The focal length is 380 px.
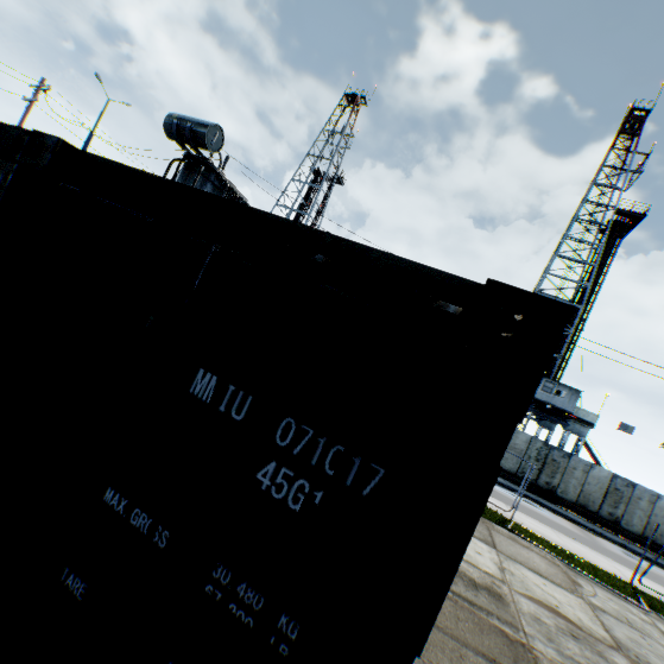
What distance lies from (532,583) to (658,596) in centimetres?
746

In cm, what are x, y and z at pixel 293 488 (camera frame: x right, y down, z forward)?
(-13, 54, 129)

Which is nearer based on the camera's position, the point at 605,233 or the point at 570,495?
the point at 570,495

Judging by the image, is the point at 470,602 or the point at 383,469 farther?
the point at 470,602

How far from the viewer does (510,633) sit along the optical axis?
5557 millimetres

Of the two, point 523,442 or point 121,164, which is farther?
point 523,442

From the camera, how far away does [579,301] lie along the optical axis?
34.5 metres

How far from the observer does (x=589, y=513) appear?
24.0 m

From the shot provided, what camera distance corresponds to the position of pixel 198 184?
1206 centimetres

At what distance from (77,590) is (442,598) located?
1.39 meters

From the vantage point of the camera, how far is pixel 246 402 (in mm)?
1402

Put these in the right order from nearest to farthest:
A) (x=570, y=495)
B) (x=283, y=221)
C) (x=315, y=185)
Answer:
(x=283, y=221), (x=570, y=495), (x=315, y=185)

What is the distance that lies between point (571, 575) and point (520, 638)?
241 inches

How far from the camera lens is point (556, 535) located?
14660 millimetres

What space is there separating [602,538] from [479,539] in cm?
1713

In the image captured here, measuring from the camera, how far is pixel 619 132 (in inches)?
1436

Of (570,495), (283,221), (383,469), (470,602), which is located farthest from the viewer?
(570,495)

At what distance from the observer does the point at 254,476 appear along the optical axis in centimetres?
134

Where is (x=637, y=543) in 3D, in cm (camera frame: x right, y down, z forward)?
(1844, 1280, 2301)

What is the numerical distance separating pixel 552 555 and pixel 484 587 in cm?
602

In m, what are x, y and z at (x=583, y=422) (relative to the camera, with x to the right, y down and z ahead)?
(19.21, 6.92, 29.19)

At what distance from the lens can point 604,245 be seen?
34.0 m

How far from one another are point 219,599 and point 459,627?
531 centimetres
